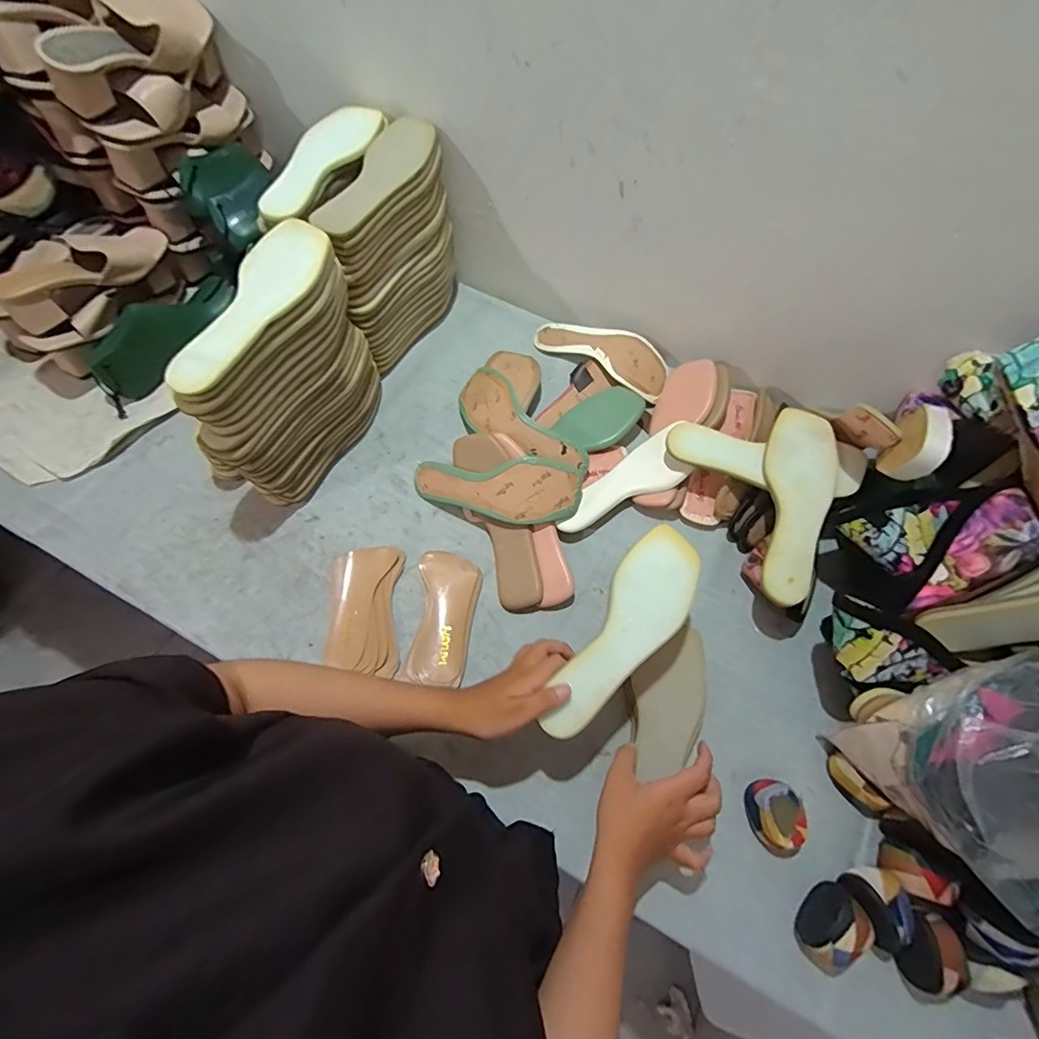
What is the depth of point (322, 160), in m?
0.625
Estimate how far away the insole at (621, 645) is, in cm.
49.6
